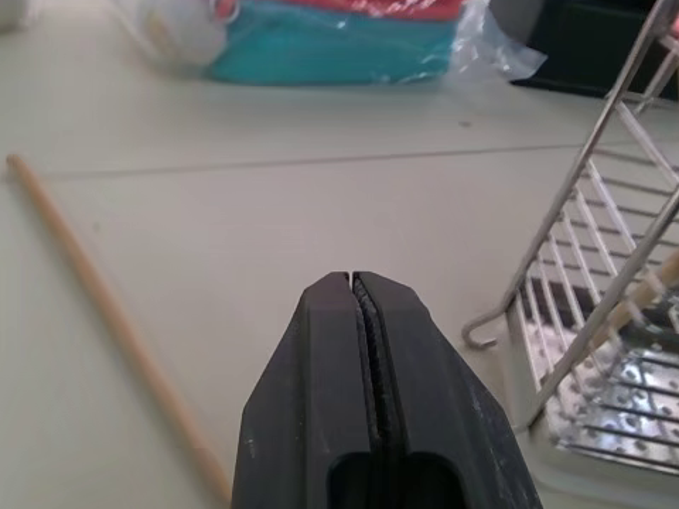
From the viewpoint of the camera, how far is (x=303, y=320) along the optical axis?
7.7 cm

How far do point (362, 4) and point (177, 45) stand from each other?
0.462 feet

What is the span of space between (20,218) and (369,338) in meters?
0.228

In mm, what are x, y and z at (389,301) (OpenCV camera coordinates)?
(7, 7, 81)

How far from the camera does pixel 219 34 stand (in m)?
0.386

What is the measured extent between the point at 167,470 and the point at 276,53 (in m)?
0.326

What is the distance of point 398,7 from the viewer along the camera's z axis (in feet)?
1.411

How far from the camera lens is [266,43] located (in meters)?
0.402

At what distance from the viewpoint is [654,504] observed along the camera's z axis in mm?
199

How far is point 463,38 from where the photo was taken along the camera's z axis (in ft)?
1.725

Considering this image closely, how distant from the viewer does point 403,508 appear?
2.50 inches

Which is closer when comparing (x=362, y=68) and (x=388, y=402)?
(x=388, y=402)

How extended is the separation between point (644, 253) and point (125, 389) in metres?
0.164

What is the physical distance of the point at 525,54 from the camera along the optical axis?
1.662ft

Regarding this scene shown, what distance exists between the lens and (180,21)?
368 millimetres

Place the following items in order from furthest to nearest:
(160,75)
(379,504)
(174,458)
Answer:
(160,75) > (174,458) > (379,504)

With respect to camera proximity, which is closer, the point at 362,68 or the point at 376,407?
the point at 376,407

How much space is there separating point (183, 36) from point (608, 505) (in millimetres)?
357

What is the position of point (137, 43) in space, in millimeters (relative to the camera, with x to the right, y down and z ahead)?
(-167, -175, 446)

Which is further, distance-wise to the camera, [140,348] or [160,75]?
[160,75]

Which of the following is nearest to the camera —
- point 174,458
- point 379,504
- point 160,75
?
point 379,504

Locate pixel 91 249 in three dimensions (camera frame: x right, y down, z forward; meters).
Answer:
(-0.109, -0.002, 0.237)

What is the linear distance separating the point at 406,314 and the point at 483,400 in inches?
0.61
